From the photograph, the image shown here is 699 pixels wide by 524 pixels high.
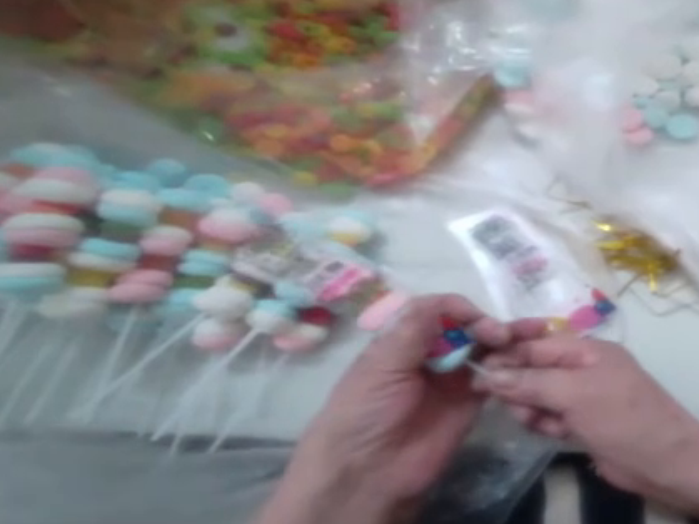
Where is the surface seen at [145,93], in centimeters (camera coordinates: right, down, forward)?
(-14.4, -17.5, 50.5)

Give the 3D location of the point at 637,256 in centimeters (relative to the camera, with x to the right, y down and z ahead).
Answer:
(19.8, -0.2, 34.7)

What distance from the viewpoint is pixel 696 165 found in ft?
1.158

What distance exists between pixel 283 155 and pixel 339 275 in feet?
0.647

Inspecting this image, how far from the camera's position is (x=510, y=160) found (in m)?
0.414

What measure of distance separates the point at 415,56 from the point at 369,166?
0.382 feet

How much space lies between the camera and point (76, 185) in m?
0.372

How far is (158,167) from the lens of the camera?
0.480 meters

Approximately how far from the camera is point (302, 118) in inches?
17.48

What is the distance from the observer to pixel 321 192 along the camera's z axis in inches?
17.81

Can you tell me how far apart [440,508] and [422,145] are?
30.9 centimetres

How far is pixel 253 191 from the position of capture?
45.9 centimetres

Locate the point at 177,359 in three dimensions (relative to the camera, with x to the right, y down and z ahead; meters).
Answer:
(-0.100, 0.083, 0.440)

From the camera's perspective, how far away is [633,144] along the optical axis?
0.370m

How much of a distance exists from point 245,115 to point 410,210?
0.155 meters

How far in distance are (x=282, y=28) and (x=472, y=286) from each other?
0.339m

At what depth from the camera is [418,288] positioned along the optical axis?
0.407 m
